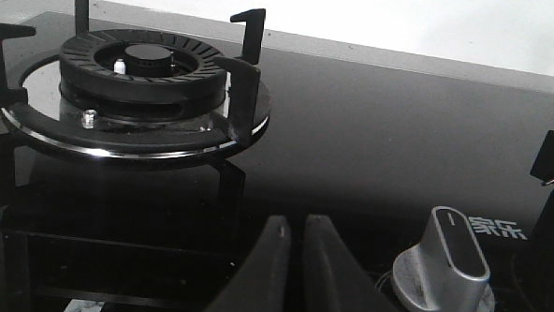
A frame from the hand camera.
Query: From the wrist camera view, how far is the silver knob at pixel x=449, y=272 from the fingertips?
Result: approx. 8.0 cm
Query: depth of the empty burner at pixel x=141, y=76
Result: approx. 30.6 cm
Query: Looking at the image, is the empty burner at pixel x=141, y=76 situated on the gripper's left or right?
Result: left
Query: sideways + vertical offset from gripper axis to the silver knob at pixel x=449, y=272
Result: right 5.5 cm, down 4.0 cm
